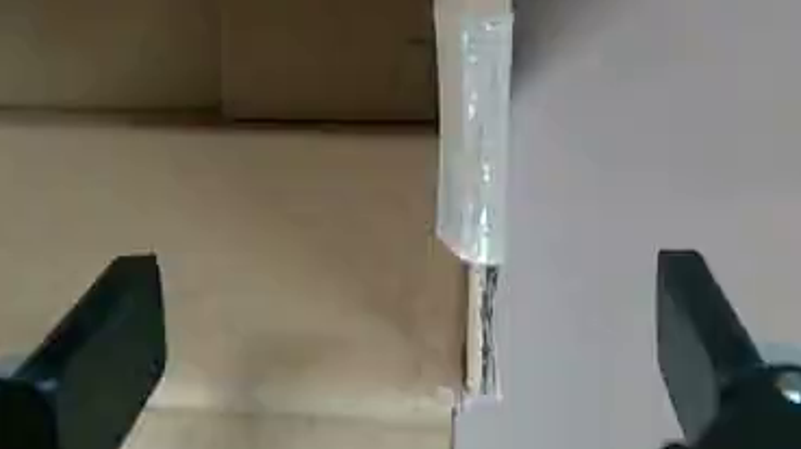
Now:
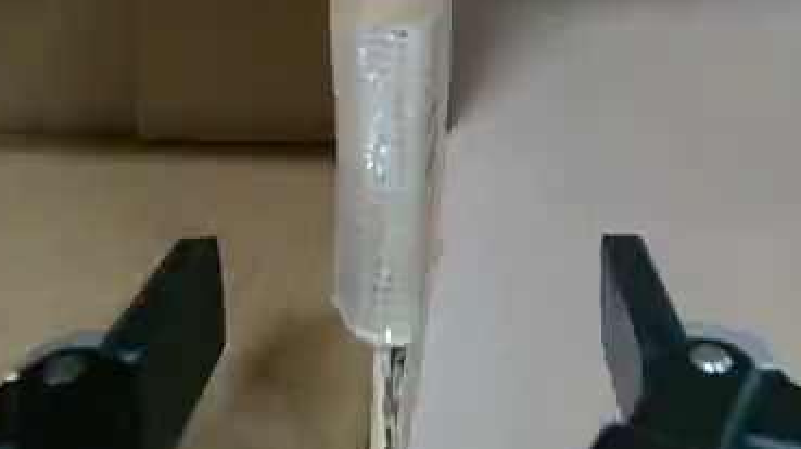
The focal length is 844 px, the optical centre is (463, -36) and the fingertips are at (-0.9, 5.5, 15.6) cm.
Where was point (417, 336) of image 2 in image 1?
[504, 259]
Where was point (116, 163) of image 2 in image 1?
[206, 138]
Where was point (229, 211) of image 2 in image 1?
[308, 178]
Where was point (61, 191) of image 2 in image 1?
[160, 161]
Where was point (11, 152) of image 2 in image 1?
[114, 129]
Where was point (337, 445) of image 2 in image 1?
[437, 347]
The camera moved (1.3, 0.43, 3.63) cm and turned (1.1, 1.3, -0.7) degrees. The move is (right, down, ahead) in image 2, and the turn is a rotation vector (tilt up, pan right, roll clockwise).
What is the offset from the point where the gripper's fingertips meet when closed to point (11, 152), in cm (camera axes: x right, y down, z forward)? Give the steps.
In image 1: (114, 129)
Lens distortion: small
Without the rotation = (114, 129) rotated by (-1.1, -1.3, 0.7) degrees = (88, 143)
Parallax in x = 88 - 11 = 77 px
Pixels from centre = 88 - 463 = -375 px
Depth = (focal length * move right - pixels from centre * move ahead) / parallax = (844 * 1.3 - (-375) * 3.63) / 77 = (1097.2 - (-1361.25)) / 77 = 2458.45 / 77 = 31.9 cm
Right of the camera = (x - centre x) * depth / focal length = (11 - 463) * 31.9 / 844 = -17.1 cm
Down from the camera = (y - centre y) * depth / focal length = (152 - (-36)) * 31.9 / 844 = 7.1 cm
From the fingertips = (right, down, depth) - fingertips = (-17.1, 7.1, 31.9) - (-0.9, 5.5, 15.6) = (-16.2, 1.6, 16.3) cm
Is that point where the fingertips would close? no
